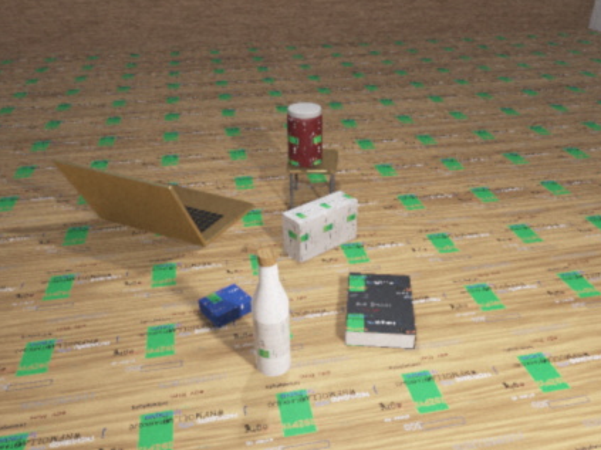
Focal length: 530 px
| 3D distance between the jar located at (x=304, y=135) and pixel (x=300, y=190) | 0.24 m |
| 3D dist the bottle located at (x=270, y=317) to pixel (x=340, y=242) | 0.46 m |
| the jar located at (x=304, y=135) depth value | 1.31 m |
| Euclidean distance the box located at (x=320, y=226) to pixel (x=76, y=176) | 0.57 m |
